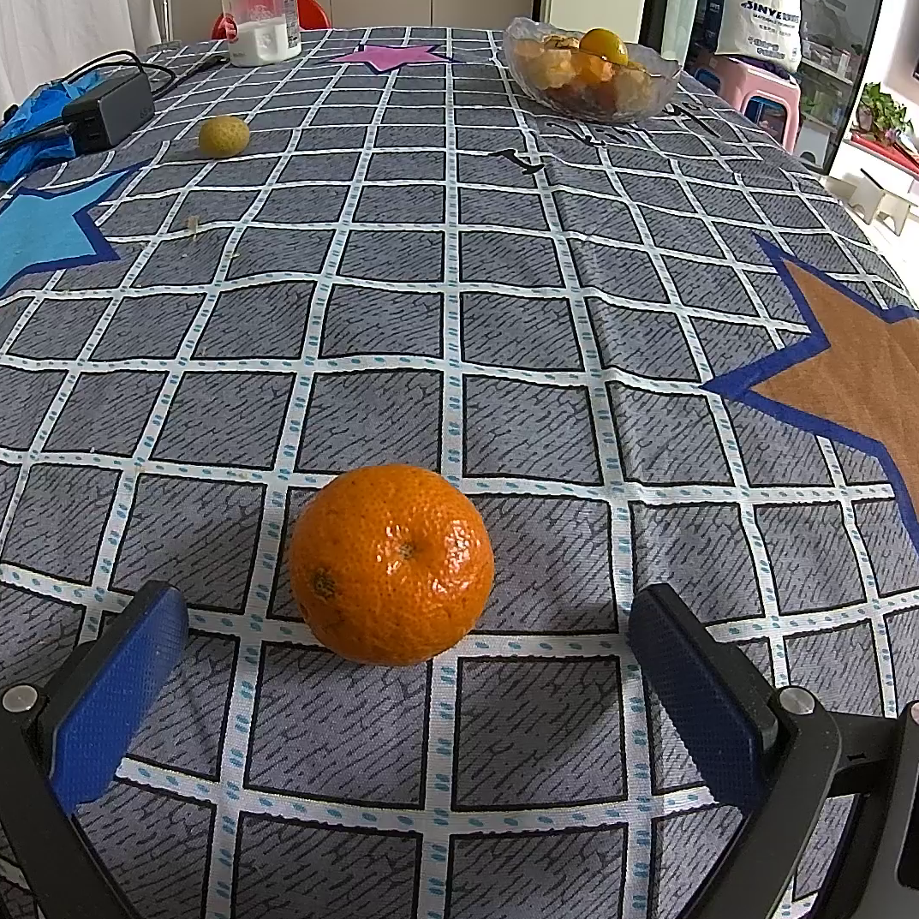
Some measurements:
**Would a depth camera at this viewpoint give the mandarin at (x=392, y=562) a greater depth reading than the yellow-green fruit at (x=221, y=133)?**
no

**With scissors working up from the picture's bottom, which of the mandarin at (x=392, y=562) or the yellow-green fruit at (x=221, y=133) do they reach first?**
the mandarin

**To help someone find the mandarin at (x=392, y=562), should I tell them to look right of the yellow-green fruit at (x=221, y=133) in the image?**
yes

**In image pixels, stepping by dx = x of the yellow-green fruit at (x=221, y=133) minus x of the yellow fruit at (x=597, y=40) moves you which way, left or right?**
left

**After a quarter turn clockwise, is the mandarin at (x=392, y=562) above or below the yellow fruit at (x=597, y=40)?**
above

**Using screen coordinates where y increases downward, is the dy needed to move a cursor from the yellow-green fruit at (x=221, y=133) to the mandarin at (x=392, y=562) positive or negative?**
positive

